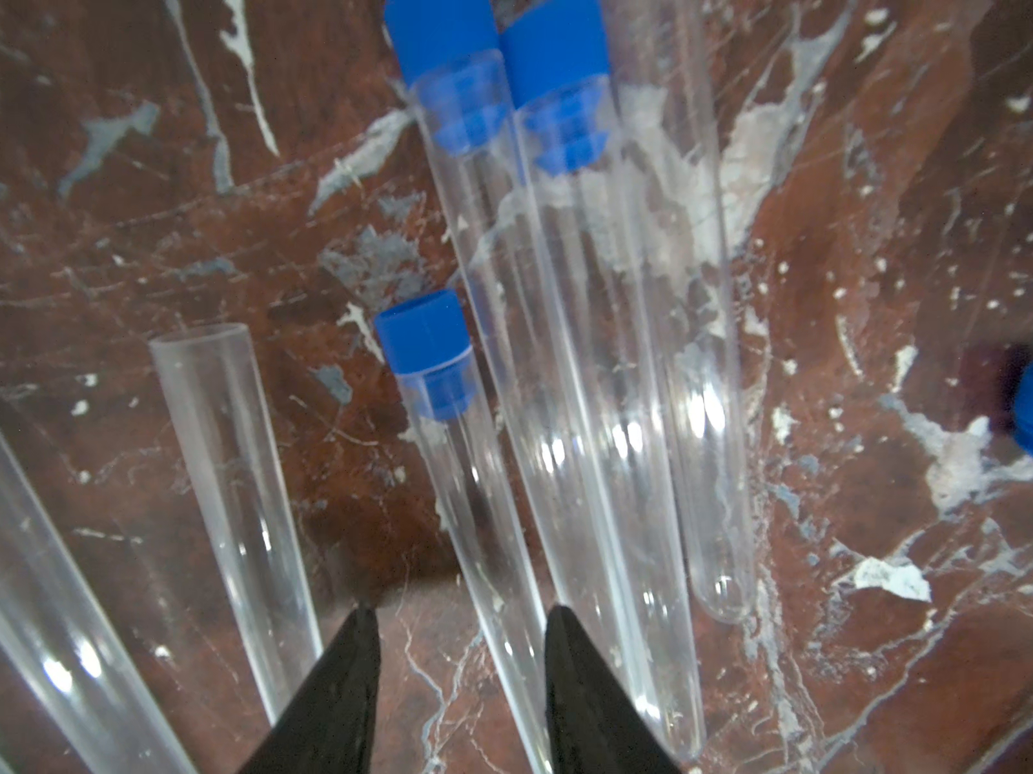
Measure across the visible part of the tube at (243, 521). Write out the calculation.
True size ≈ 1.9 cm
Edge pixels: (208, 532), (289, 508)
Apparent size = √((289 − 208)² + (532 − 508)²) = 84 px
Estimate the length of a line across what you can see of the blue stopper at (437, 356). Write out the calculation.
True size ≈ 1.4 cm
Edge pixels: (394, 373), (471, 344)
Apparent size = √((471 − 394)² + (373 − 344)²) = 82 px
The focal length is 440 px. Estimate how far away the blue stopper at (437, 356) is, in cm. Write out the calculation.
Distance from the camera = focal length × true size / apparent size = 440 × 1.4 / 82 = 7.5 cm
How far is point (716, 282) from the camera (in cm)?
8.8
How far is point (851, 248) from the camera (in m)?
0.089
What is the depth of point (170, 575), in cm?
9.8
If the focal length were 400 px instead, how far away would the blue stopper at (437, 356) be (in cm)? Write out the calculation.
Distance from the camera = focal length × true size / apparent size = 400 × 1.4 / 82 = 6.8 cm
